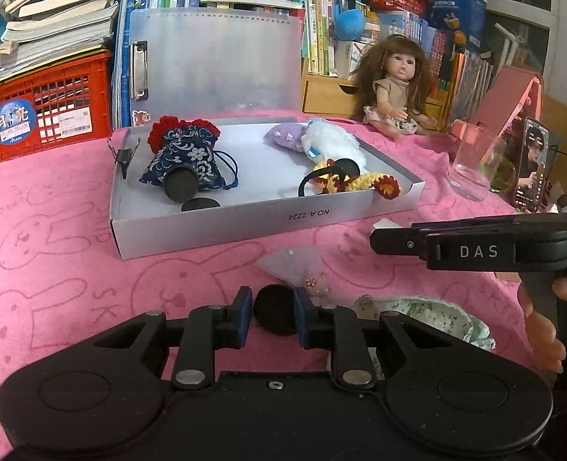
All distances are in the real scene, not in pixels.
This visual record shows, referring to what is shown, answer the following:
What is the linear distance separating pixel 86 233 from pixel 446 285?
30.5 centimetres

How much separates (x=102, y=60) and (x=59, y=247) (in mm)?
318

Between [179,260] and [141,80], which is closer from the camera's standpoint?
[179,260]

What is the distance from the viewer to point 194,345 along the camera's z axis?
7.2 cm

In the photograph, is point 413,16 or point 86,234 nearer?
point 86,234

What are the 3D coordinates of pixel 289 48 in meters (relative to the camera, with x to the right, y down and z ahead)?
(0.014, -0.343, 0.458)

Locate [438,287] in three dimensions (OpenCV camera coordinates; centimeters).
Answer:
(12.6, 4.6, 20.4)

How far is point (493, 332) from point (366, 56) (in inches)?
23.12

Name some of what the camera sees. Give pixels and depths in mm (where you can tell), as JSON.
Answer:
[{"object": "white box", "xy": [239, 229], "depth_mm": 211}, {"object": "clear plastic packet", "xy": [296, 263]}, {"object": "pink cloth", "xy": [59, 275], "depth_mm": 159}, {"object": "glass", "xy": [475, 164]}, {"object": "black disc", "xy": [275, 309], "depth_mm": 157}, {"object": "blue floral pouch", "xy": [185, 158], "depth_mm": 261}]

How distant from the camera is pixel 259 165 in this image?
0.33 m

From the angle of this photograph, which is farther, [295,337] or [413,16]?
[413,16]

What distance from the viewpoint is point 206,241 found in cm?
20.5

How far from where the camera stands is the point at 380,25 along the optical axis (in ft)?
1.74

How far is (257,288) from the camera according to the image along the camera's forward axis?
184 millimetres

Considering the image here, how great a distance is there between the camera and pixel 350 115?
1.968ft

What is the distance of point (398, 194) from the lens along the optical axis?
228 mm

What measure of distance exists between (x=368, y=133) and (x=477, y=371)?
0.54 meters

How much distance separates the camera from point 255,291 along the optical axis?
0.18m
